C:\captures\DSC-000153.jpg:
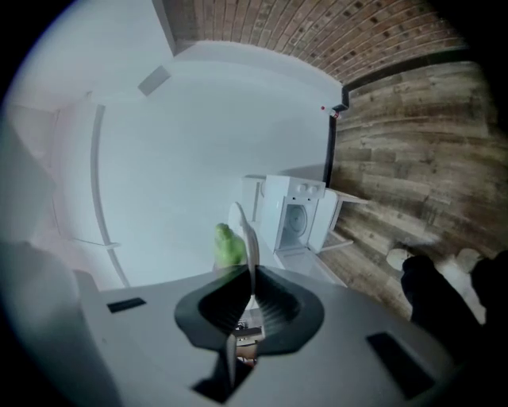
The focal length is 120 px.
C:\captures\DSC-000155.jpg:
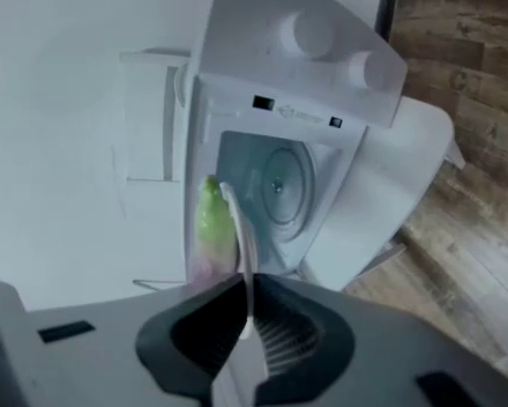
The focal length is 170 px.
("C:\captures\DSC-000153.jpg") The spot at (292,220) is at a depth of 83cm.
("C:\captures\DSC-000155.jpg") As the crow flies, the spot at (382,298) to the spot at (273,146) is 72cm.
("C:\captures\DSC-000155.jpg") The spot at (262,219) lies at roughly 45cm from the camera.
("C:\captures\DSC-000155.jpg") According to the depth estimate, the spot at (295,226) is 34cm from the camera.
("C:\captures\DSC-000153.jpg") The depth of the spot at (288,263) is 56cm.
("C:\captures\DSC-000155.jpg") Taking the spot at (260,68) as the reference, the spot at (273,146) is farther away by 27cm.
